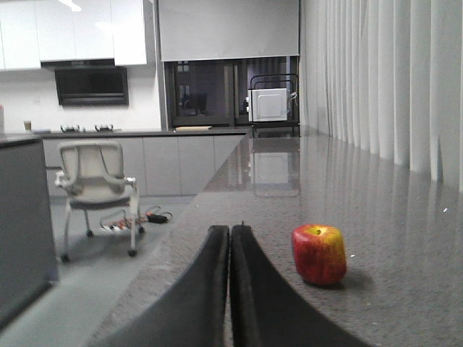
For alignment with the apple at (318, 254), how should the TCP move across and up or down in its own frame? A rough figure will do.
You'd go 4 inches right and 7 inches down.
The apple at (318, 254) — how far ahead of the fingertips along the approach axis? A rough figure will do.
That'd be 10 inches.
